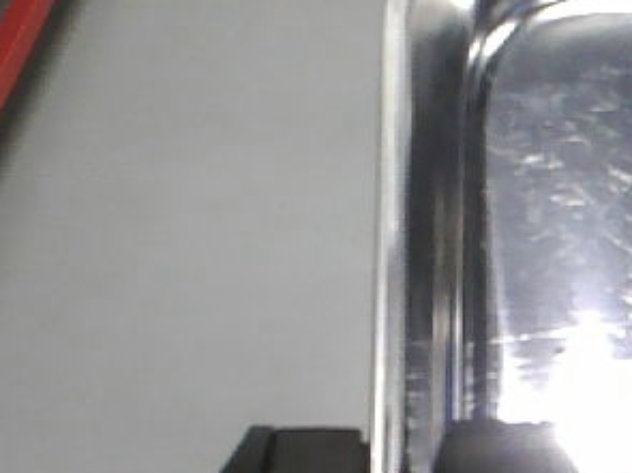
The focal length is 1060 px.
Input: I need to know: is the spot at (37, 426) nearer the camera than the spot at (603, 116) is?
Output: no
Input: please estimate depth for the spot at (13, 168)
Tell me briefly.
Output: Around 4.9 feet.
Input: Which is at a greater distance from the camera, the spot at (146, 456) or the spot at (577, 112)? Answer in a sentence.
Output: It would be the spot at (146, 456).
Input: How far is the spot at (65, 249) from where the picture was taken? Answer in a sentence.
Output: The camera is 4.6 feet from the spot at (65, 249).
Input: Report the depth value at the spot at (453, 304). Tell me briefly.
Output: Looks like 0.6 feet.
